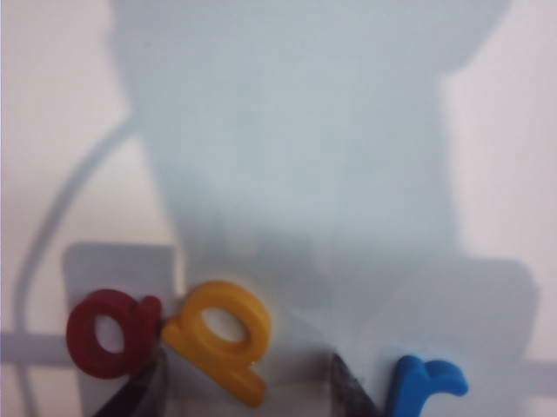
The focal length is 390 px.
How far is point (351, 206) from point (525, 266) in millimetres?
43

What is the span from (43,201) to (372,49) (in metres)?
0.084

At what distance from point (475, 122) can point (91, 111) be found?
0.276 ft

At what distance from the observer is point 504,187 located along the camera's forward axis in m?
0.088

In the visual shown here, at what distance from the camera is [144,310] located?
100 millimetres

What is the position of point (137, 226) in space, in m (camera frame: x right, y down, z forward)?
(-0.035, 0.005, 0.096)

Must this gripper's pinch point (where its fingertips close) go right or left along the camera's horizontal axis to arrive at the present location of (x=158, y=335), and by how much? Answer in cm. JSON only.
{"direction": "left", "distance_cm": 2.4}

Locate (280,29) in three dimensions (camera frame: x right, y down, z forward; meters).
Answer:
(-0.001, -0.037, 0.082)

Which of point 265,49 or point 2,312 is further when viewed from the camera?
point 2,312

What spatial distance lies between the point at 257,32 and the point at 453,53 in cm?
4.1

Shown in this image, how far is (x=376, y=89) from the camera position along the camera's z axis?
0.084 m

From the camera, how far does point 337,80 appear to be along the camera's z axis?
84 millimetres

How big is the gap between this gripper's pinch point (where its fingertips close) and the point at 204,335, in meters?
0.013

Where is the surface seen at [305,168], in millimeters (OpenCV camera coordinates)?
(5, -9, 90)

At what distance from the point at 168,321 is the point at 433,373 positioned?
0.222 ft

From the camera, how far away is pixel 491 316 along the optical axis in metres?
0.096

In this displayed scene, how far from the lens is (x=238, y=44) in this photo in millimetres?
84

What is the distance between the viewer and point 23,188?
0.313ft

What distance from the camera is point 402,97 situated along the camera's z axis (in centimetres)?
8.4

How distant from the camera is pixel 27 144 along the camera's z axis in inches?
3.65

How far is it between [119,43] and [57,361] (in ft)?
0.278

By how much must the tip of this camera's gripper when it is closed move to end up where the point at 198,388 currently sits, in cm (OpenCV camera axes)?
(-1.4, 1.2, 1.2)
